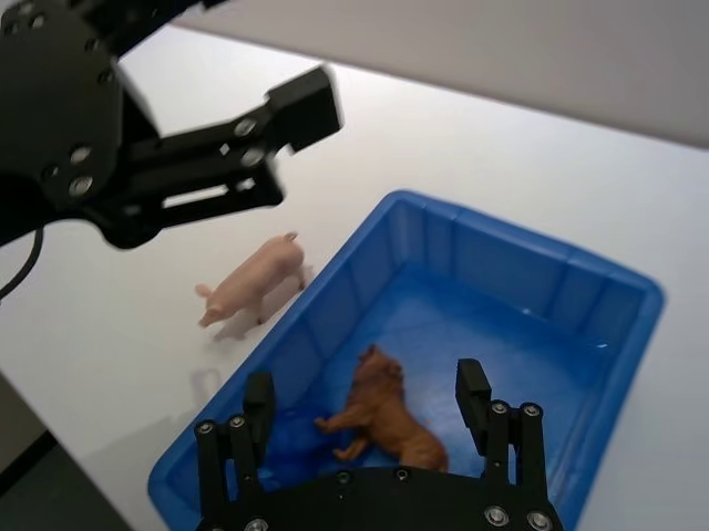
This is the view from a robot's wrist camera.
Pixel 586,48 or the box at 521,242, which one's closer? -> box at 521,242
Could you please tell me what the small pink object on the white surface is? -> A toy pig
Say how far the box at 521,242 is from pixel 492,325. [mm] Leave out the unit. -> 73
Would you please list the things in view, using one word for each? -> pig, lion, bin, gripper, table
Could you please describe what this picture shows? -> Black robot gripper parts are seen over a white table with a blue plastic bin holding a brown toy animal, and a pink toy pig stands beside the bin.
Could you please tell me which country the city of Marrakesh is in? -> Morocco
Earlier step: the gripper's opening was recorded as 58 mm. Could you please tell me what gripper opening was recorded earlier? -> 58 mm
